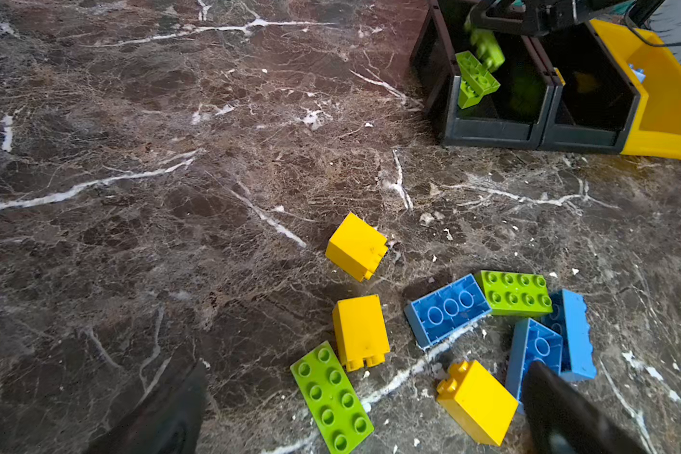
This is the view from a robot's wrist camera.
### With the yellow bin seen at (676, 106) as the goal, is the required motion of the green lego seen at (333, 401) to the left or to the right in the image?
right

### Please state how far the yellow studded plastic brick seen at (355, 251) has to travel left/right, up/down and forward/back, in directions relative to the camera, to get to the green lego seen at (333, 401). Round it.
1 inch left, then 4 inches down, then 1 inch back

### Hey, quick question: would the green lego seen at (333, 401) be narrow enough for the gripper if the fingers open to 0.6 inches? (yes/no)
no

